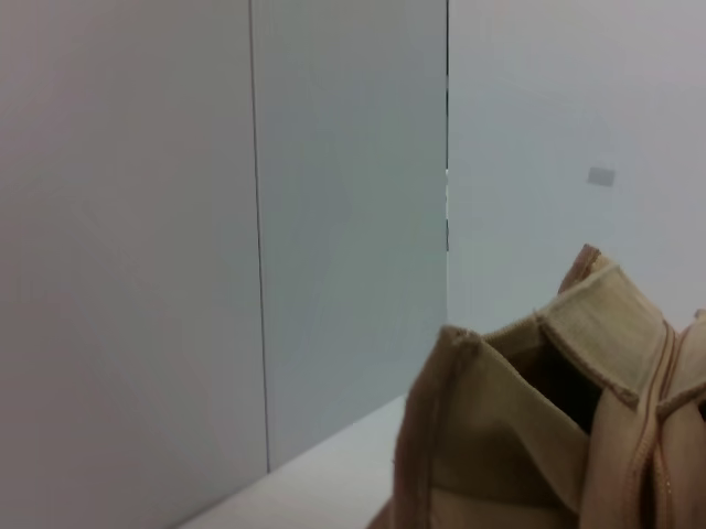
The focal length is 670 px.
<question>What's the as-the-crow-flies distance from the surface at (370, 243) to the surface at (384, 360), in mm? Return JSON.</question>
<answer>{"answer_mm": 144}</answer>
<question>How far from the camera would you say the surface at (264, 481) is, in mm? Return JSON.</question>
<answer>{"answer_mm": 598}</answer>
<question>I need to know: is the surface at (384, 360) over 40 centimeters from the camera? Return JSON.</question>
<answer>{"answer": true}</answer>
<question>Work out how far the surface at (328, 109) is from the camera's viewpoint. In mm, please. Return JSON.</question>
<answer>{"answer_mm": 660}</answer>
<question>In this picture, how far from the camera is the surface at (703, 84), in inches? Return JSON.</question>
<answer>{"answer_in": 29.2}</answer>
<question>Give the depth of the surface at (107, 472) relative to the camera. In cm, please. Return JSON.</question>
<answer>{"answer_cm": 46.2}</answer>
